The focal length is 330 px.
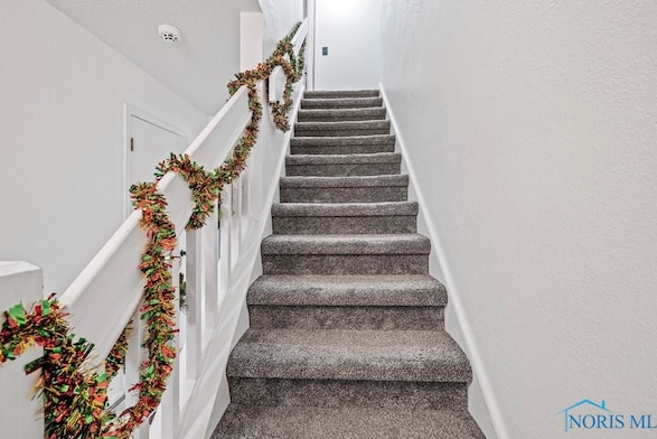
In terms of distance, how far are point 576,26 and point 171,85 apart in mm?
2819

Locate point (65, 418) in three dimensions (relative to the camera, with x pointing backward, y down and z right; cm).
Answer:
(-46, 28, -37)

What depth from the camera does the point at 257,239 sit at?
1.59m

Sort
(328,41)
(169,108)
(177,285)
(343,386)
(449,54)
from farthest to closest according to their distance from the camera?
(328,41), (169,108), (449,54), (343,386), (177,285)

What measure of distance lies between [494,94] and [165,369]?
1.11m

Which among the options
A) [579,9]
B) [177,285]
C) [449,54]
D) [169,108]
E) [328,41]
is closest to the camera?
[579,9]

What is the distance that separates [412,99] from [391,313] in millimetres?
1351

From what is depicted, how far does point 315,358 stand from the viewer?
1.12 metres

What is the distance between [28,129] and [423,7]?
2018mm

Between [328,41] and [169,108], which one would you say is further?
[328,41]

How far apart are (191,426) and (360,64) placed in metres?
5.06

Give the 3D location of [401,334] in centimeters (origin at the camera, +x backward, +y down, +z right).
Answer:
(-132, 46, 29)

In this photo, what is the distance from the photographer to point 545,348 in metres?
0.74

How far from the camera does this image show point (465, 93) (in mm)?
1183

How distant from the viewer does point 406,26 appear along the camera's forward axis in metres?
2.17

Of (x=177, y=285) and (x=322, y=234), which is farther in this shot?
(x=322, y=234)

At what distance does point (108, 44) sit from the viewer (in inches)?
78.1

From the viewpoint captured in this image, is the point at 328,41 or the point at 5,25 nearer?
the point at 5,25

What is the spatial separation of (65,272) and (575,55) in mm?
2203

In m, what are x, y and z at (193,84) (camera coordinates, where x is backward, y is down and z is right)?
(-2.66, -1.11, -1.12)

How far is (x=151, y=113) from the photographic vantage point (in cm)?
248

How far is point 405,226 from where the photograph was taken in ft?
6.15

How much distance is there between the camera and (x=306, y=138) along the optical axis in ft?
8.53
